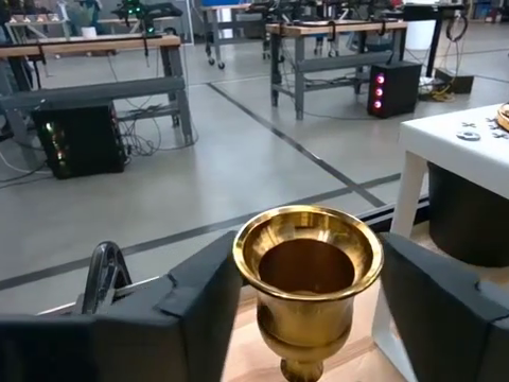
- Euclidean distance to the brass candle holder at (308, 264) from fingertips: 0.3 in.
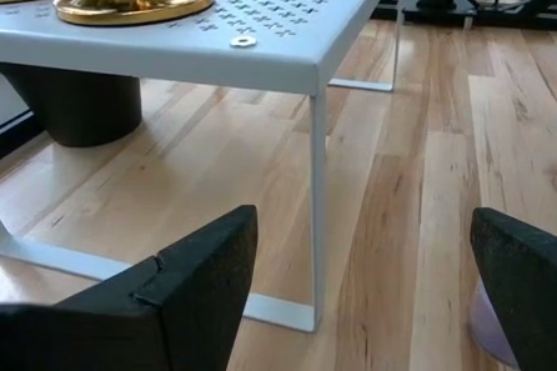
- Euclidean distance to the stand at (319, 209) from fingertips: 3.1 in.
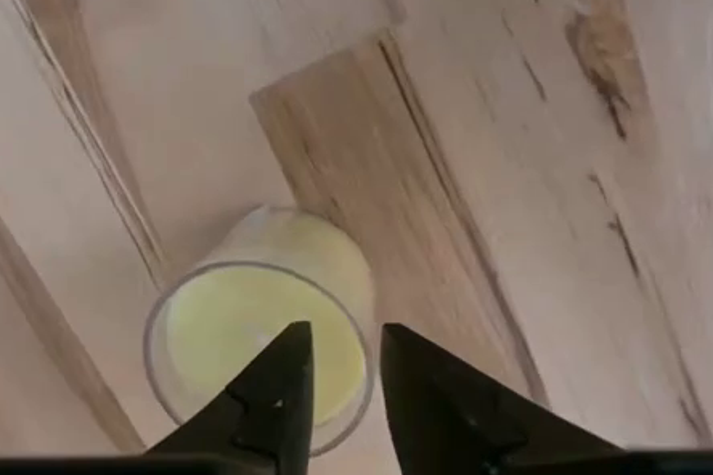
- Euclidean distance to the yellow candle jar at (248, 324) from fingertips: 1.0 in.
